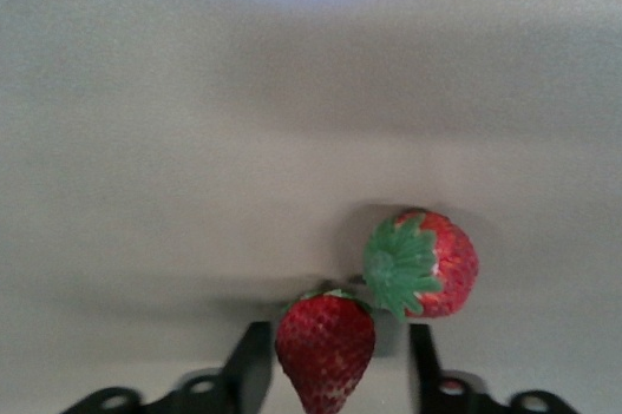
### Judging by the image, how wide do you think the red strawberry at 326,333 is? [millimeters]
30

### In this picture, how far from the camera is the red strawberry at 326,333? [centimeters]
13.5

